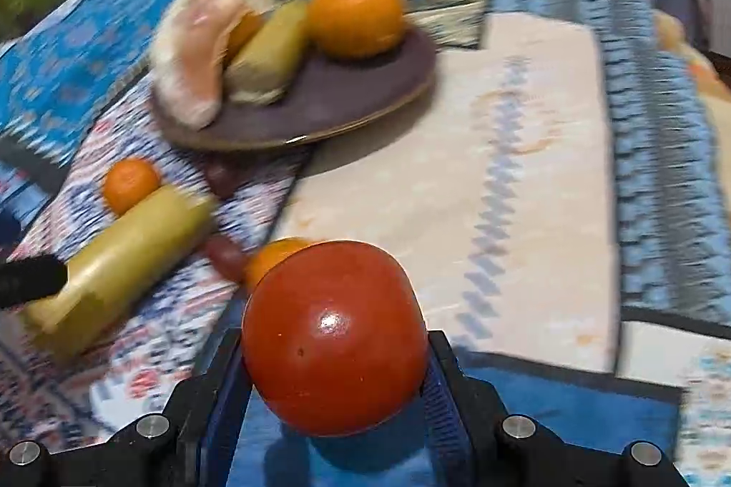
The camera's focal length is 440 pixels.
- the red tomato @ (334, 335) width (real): 43 millimetres
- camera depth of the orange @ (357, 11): 253 millimetres
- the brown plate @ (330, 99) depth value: 263 millimetres
